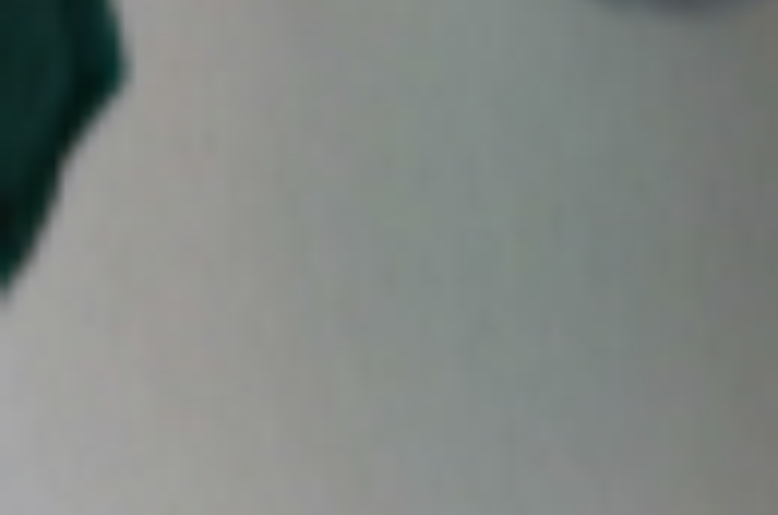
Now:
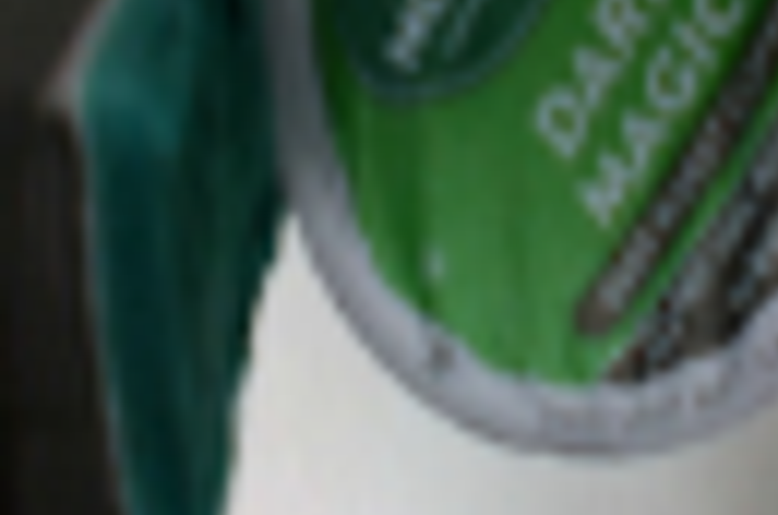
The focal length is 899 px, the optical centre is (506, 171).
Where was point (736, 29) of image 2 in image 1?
out of view
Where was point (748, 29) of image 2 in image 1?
out of view
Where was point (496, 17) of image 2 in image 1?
out of view
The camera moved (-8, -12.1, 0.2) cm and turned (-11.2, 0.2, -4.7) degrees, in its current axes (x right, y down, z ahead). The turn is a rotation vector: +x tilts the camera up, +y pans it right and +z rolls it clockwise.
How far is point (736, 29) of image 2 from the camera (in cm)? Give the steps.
In image 1: out of view, so can't triangulate
Estimated depth ~ 8.7 cm
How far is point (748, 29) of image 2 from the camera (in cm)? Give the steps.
In image 1: out of view, so can't triangulate
Estimated depth ~ 8.7 cm
